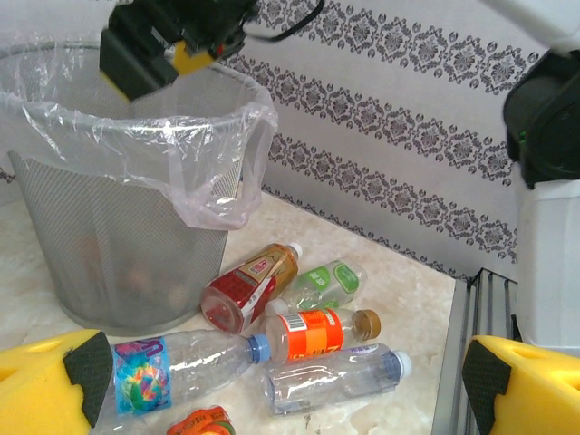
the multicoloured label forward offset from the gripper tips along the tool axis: 6.2 inches
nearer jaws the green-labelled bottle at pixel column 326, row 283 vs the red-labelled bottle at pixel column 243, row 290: the red-labelled bottle
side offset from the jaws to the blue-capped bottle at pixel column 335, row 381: 2.2 inches to the right
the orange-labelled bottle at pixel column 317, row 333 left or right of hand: right
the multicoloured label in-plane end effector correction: 5.2 inches to the left and 7.9 inches down
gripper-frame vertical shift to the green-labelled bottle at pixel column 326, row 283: 8.8 inches down
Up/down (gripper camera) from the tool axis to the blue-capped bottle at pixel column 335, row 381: down
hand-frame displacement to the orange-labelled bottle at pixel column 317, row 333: 1.4 inches to the right, 9.0 inches down and 9.8 inches forward
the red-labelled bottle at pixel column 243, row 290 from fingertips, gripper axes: 2.1 inches to the left, 7.8 inches down and 11.3 inches forward
